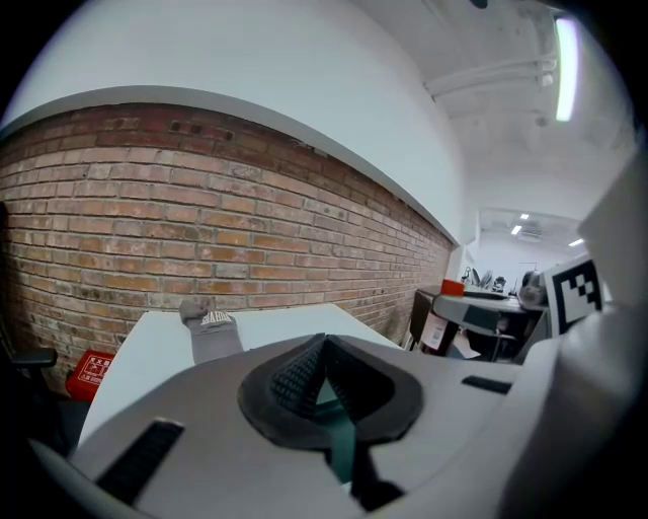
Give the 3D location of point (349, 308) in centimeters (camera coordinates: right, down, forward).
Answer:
(15.3, 29.3, 87.8)

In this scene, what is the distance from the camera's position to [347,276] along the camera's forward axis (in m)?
0.82

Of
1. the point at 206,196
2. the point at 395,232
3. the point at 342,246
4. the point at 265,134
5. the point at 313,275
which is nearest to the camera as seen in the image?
the point at 206,196

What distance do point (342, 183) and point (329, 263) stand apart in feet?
1.27

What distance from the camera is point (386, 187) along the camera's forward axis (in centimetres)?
78.1

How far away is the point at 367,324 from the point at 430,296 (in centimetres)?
83.6

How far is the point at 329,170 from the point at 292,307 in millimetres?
639

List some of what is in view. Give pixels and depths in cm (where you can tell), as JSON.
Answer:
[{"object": "box", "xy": [340, 436]}, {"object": "cap", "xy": [211, 331], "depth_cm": 29.9}]

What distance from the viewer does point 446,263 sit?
81.21 inches

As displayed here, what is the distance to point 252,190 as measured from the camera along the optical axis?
481 mm

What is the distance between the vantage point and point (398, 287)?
3.915 ft

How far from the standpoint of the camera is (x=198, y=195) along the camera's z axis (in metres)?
0.39

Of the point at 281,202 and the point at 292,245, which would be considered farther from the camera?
the point at 292,245

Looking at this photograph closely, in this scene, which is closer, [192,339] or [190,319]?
[192,339]

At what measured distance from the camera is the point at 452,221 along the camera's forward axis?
4.924ft

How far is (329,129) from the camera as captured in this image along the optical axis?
0.45 metres

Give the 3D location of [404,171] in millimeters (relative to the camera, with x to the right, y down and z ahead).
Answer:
(458, -501, 744)

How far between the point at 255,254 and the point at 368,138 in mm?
679
